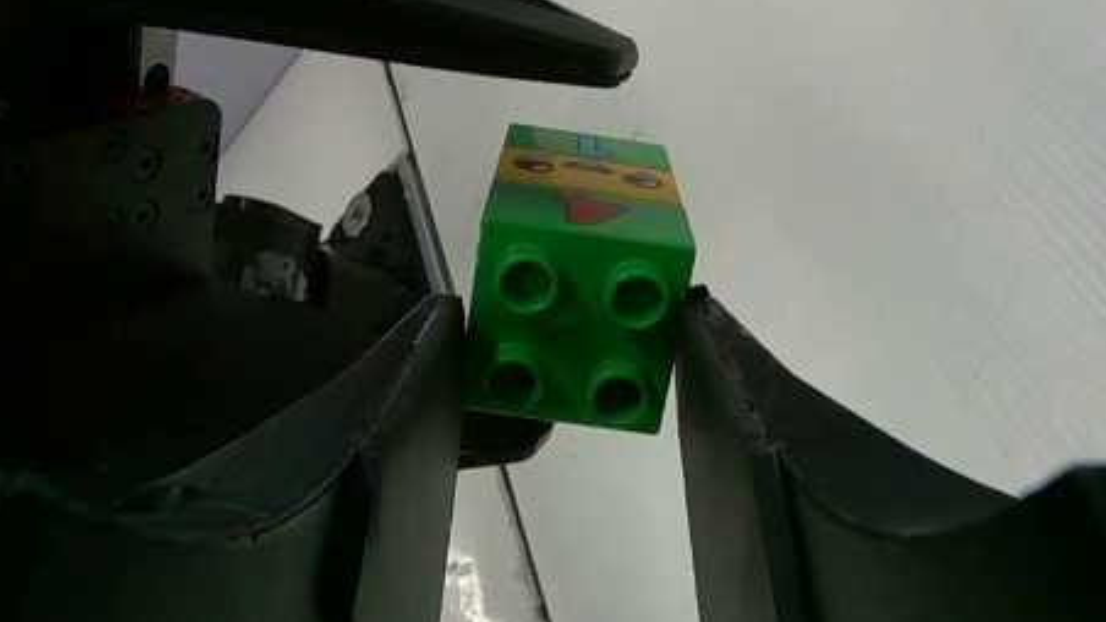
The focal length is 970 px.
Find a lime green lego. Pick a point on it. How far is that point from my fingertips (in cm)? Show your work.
Where the fingertips would meet: pixel (569, 315), depth ≈ 14.9 cm
Lime green lego: pixel (586, 233), depth ≈ 13.7 cm
Ahead = object depth − fingertip depth = 13.7 − 14.9 = -1.2 cm
Right of the fingertips ≈ 0.2 cm
Down from the fingertips ≈ -1.3 cm
Total distance = √(ahead² + right² + down²) = √((-1.2)² + 0.2² + (-1.3)²) = 1.8 cm
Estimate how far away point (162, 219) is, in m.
0.178
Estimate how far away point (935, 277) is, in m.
0.344
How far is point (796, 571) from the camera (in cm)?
6.4
